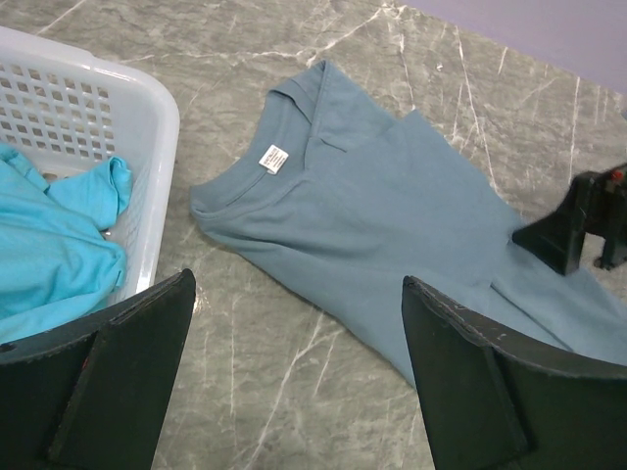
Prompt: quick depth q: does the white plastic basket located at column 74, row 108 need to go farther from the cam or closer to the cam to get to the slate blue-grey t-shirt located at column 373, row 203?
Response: farther

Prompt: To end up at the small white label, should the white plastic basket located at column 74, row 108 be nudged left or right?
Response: right

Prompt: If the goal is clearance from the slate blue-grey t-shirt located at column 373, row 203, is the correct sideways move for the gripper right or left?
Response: left

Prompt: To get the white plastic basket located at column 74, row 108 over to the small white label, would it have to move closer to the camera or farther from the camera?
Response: farther

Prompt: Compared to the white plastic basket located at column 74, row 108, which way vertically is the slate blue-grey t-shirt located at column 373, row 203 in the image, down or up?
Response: down

